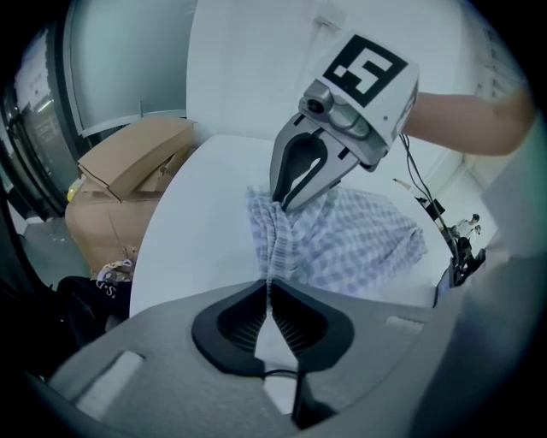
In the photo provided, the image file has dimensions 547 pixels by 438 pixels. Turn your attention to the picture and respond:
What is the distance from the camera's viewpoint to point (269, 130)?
16.90 inches

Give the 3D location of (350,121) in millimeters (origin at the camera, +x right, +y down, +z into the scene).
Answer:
(73, -88, 90)

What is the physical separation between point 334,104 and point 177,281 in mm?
242

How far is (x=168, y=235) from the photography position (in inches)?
5.70

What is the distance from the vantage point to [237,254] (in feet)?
0.50

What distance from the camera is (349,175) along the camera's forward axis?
406 mm

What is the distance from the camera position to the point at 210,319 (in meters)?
0.05

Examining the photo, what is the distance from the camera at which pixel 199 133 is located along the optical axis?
358 mm

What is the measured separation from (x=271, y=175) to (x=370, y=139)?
120 mm

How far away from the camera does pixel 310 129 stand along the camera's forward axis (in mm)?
125

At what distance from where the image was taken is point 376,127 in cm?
7.4

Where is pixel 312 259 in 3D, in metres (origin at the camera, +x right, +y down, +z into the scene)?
(0.053, 0.054, 0.154)

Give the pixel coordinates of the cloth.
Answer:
[274,248]

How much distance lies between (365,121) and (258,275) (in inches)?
7.54

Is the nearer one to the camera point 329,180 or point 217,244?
point 329,180

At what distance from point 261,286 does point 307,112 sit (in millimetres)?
181

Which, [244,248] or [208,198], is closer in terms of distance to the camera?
[244,248]

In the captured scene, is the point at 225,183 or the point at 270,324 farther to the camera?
the point at 225,183
